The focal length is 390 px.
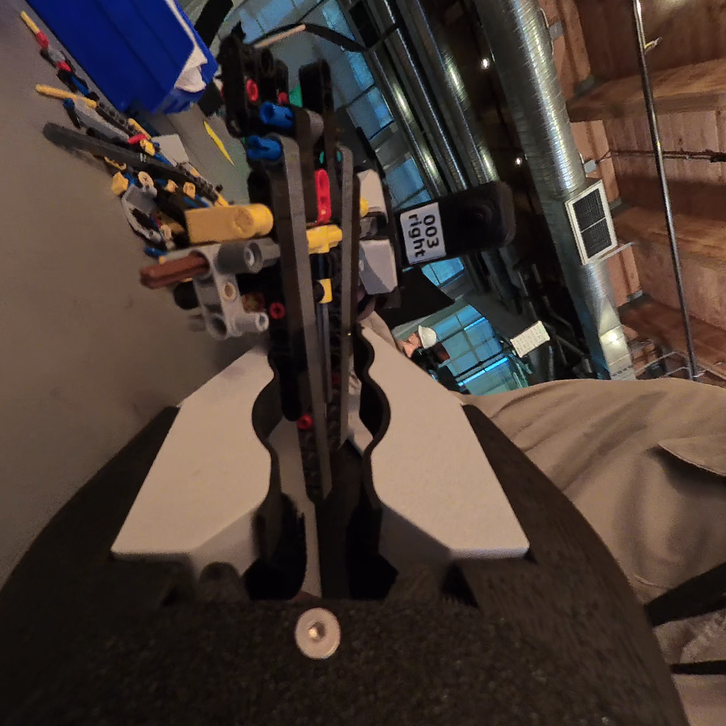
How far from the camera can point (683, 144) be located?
10.857ft

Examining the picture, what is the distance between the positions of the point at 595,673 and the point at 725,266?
13.816 feet

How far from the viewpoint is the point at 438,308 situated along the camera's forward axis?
1.379 m

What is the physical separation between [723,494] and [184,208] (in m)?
0.479

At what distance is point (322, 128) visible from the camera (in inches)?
4.22

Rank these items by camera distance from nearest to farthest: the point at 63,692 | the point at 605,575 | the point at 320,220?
the point at 63,692 → the point at 605,575 → the point at 320,220

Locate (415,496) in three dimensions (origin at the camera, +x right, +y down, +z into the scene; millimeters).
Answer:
(9, 25, 73)

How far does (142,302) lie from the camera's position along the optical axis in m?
0.227

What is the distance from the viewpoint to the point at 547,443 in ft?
1.358

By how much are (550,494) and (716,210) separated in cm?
454.7

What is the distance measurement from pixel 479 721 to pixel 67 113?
399 mm

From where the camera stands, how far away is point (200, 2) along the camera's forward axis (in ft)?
15.829

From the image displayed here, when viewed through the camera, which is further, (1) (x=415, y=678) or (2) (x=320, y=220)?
(2) (x=320, y=220)

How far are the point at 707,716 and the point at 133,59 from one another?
645 millimetres

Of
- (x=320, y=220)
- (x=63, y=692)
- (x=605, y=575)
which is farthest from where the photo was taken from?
(x=320, y=220)

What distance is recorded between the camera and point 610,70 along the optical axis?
3466mm

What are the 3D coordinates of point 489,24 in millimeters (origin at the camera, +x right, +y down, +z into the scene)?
(961, -2670, 3185)

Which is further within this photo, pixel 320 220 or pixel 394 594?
pixel 320 220

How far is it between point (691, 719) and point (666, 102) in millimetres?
3735

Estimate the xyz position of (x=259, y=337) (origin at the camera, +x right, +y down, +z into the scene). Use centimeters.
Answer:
(-10.4, -2.4, 36.7)

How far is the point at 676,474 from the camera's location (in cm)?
34.7

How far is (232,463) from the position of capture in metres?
0.076
